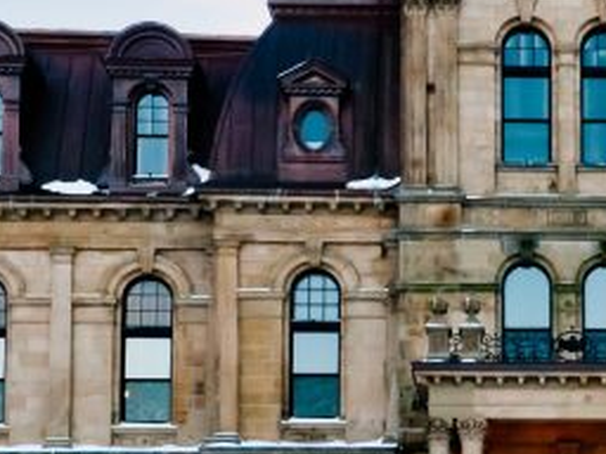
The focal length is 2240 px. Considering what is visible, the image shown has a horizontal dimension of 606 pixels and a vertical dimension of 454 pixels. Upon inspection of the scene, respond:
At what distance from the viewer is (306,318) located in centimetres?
4468

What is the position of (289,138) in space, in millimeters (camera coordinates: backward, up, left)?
(-45124, 1780, 259)

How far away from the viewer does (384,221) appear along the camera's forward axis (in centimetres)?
4440

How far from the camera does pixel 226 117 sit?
45.6 meters

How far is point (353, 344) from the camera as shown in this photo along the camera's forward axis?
4439 centimetres

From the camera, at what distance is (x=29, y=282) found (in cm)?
4552

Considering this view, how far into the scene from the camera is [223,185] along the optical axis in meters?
44.6

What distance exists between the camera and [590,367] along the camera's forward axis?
133 ft

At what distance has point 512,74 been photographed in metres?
44.1

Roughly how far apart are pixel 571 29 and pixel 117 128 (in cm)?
949

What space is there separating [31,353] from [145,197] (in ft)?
12.5

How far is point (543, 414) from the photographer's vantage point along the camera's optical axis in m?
40.9

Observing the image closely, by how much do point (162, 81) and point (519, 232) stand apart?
328 inches

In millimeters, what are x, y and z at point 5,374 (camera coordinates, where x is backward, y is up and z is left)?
(-45397, -2912, 5840)

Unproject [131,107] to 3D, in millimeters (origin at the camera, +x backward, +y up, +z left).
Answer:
(-46320, 2451, 3488)

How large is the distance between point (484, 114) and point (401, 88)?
2279mm

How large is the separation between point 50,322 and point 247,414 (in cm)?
446

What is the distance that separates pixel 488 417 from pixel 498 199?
4679 millimetres
